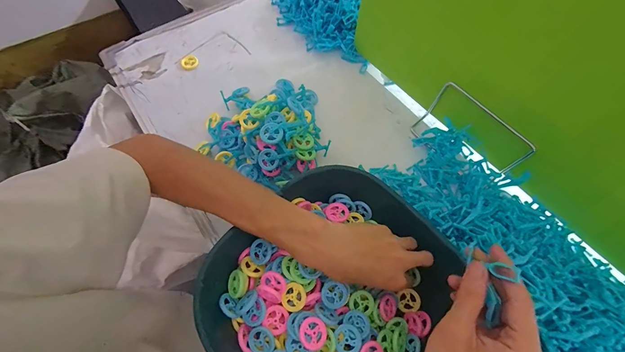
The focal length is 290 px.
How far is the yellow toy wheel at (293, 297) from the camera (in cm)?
31.4
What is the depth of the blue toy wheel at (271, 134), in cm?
37.3
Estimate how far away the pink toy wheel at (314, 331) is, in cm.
29.2
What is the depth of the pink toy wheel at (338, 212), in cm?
36.9
